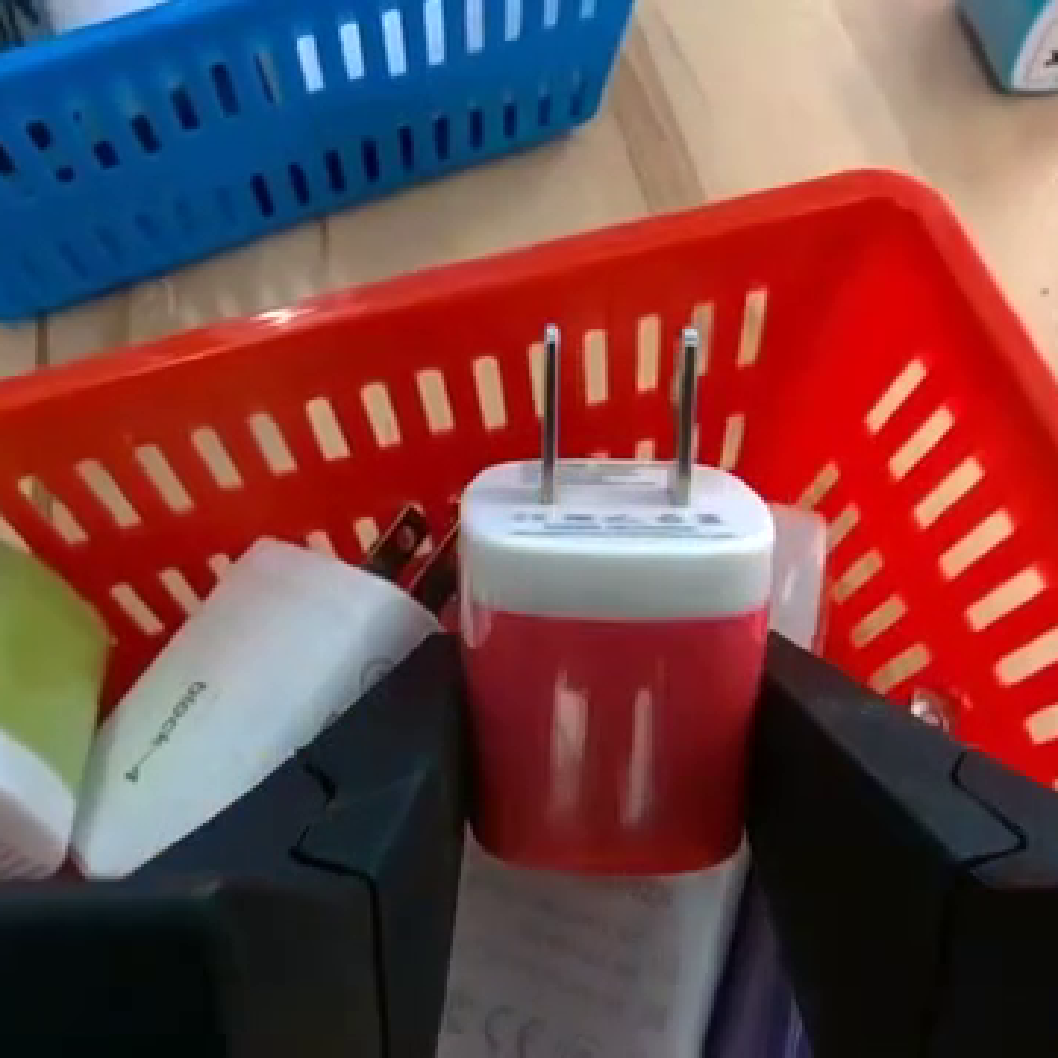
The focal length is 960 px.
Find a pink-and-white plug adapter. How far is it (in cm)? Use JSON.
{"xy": [612, 548], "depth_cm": 8.5}
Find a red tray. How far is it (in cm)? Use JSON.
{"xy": [880, 454], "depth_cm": 12.6}
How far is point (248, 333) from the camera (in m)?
0.107
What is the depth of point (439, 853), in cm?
8.2
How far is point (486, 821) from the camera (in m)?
0.092
